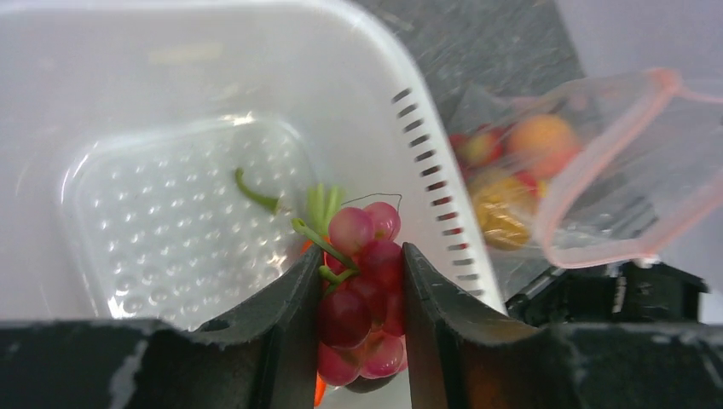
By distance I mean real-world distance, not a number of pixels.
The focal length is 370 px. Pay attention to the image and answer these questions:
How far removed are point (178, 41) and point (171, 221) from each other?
15.1 cm

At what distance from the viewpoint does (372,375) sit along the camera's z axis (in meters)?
0.132

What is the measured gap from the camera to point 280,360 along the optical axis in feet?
0.205

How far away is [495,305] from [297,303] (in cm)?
21.3

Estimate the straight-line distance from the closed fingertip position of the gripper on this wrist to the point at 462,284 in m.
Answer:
0.149

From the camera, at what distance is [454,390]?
6.1 centimetres

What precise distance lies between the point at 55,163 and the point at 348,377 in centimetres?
29.5

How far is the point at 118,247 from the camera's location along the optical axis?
0.953 feet

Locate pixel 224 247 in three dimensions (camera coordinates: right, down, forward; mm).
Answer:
(-127, 37, 327)

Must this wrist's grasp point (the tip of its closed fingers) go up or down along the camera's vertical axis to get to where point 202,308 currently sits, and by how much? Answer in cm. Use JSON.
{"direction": "down", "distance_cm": 6.9}

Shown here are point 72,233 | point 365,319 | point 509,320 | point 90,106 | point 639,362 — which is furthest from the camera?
point 72,233

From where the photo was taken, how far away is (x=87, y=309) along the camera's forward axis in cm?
27.5

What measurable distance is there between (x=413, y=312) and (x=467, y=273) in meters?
0.182

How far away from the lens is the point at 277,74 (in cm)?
29.3

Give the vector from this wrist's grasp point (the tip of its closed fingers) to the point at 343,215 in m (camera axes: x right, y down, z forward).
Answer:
(-0.007, -0.015, -0.013)

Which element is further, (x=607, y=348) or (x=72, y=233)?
(x=72, y=233)

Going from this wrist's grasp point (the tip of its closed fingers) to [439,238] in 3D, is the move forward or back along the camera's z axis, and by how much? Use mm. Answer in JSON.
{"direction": "forward", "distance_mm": 129}

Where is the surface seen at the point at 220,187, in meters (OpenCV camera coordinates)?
(-0.133, -0.016, 0.333)

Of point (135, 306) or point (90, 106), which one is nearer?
point (90, 106)

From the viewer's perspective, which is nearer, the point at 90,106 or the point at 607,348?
the point at 607,348

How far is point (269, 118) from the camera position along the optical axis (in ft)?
1.162

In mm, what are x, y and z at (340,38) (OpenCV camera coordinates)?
(-19, -117, 258)

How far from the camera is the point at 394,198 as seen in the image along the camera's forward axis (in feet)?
0.992

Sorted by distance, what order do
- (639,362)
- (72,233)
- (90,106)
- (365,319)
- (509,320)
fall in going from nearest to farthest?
(639,362)
(509,320)
(365,319)
(90,106)
(72,233)

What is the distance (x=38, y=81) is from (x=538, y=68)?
0.611m

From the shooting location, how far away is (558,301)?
0.500 m

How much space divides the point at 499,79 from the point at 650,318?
356 mm
